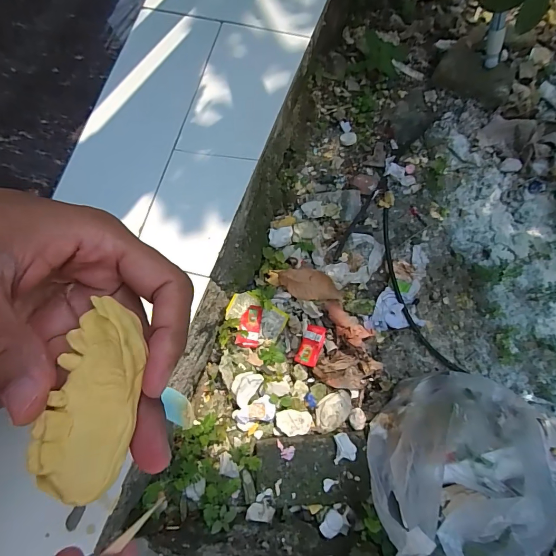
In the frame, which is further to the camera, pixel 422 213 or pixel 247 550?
pixel 422 213

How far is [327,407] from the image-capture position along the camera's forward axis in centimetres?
54.3

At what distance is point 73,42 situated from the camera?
0.579 metres

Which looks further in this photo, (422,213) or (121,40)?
(422,213)

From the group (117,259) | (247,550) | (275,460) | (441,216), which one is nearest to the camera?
(117,259)

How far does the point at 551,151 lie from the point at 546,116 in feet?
0.470

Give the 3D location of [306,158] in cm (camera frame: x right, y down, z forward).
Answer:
(5.4, -22.6, 70.5)

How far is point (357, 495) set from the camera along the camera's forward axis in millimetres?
496

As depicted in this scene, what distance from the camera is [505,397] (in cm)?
50.0

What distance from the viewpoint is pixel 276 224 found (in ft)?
2.158

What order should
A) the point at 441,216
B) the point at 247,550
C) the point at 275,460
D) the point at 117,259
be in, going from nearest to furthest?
the point at 117,259 < the point at 247,550 < the point at 275,460 < the point at 441,216

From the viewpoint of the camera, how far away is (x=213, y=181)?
505 millimetres

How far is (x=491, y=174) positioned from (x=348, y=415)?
527 millimetres

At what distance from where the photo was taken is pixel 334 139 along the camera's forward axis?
0.724 metres

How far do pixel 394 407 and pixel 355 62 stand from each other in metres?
0.683

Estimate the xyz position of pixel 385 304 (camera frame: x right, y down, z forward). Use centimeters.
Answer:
(17.4, 4.2, 60.7)

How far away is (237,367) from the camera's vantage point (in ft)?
1.875

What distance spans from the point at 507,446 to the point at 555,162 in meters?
0.517

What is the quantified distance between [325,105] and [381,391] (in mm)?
552

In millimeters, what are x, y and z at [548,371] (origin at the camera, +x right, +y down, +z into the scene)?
(436, 151, 602)

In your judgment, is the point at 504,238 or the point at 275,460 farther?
the point at 504,238

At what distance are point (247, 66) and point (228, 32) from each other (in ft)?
0.252

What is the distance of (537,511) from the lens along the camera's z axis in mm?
375
